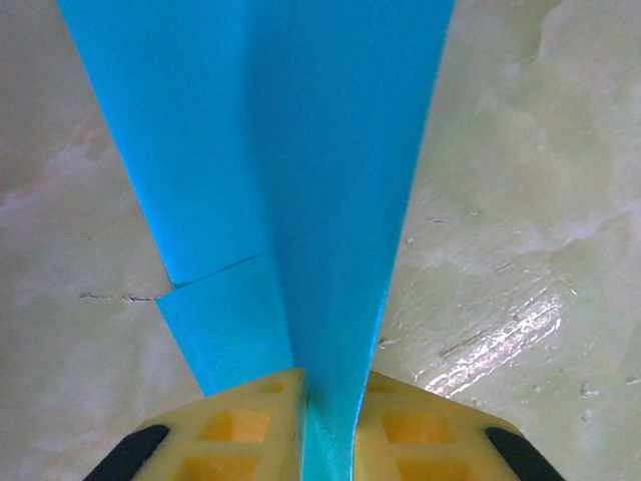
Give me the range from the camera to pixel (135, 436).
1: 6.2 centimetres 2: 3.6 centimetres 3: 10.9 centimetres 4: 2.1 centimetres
1
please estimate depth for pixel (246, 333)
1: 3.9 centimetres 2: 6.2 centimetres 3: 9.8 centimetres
3
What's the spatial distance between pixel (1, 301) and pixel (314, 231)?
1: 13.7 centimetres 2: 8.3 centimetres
2
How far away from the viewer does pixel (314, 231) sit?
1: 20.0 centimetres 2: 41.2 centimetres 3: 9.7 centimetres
3
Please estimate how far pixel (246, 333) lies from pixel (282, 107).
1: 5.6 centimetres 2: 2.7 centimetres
1
